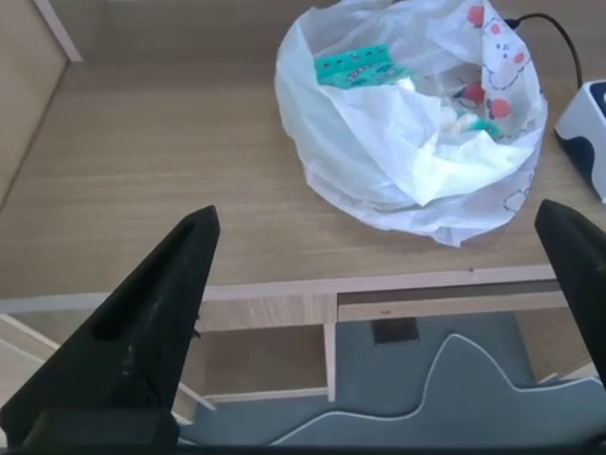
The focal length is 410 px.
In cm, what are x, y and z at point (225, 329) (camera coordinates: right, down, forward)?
(-8.7, 11.6, 47.5)

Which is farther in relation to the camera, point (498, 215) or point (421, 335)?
point (421, 335)

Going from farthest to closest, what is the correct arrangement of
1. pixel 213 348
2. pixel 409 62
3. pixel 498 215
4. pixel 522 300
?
pixel 213 348 → pixel 409 62 → pixel 522 300 → pixel 498 215

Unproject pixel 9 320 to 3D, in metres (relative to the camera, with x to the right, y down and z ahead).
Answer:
(-0.278, 0.089, 0.411)

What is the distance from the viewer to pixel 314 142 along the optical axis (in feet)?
1.17

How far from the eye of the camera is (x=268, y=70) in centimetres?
52.6

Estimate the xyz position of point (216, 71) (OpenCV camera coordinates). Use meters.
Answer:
(-0.106, -0.194, 0.527)

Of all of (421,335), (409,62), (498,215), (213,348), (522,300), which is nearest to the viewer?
(498,215)

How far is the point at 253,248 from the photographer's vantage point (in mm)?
376

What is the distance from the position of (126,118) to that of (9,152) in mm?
116

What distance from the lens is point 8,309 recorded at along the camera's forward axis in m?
0.37

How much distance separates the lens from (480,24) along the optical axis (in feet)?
1.46

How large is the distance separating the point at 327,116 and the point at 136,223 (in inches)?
7.97

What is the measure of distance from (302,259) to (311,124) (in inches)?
4.58

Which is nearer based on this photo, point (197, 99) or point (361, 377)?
point (197, 99)

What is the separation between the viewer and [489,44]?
0.44 meters

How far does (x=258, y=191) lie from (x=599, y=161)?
1.105ft

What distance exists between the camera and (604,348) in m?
0.09

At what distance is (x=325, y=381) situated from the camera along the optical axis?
0.85 m

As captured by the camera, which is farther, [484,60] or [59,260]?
[484,60]

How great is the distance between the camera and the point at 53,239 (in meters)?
0.39

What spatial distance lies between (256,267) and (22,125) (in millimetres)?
300

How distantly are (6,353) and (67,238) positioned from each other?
15.8 cm
